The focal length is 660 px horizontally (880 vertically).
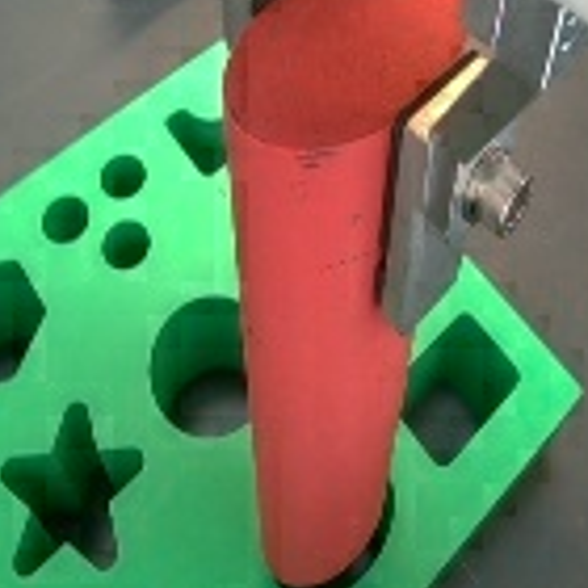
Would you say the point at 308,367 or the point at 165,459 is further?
the point at 165,459

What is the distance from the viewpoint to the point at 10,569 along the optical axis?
24.2 centimetres

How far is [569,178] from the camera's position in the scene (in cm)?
39.8

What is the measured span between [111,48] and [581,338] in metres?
0.317

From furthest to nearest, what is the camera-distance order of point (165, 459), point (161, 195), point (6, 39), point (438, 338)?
point (6, 39) > point (161, 195) > point (438, 338) > point (165, 459)

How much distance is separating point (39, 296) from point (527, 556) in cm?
23.9

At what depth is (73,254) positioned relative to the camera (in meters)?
0.304

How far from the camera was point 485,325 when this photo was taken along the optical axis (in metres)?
0.294

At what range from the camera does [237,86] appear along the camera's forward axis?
120 mm

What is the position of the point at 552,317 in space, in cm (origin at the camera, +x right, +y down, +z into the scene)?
(14.0, 1.0, 35.5)

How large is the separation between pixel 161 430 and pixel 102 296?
0.058m

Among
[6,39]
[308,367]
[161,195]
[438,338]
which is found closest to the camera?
[308,367]

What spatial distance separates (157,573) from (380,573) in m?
0.084

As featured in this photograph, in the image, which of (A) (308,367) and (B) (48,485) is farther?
(B) (48,485)

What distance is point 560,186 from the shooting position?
1.296ft

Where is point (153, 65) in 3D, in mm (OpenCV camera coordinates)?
(-90, -109, 429)

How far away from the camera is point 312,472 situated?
17.3 centimetres

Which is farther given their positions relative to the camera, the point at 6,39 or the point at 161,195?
the point at 6,39

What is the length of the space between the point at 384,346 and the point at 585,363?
0.232 m

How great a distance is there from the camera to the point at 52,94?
416 mm

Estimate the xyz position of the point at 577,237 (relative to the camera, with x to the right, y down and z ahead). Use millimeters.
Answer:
(164, -24, 379)

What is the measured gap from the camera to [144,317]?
0.290 metres

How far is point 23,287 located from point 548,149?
307mm
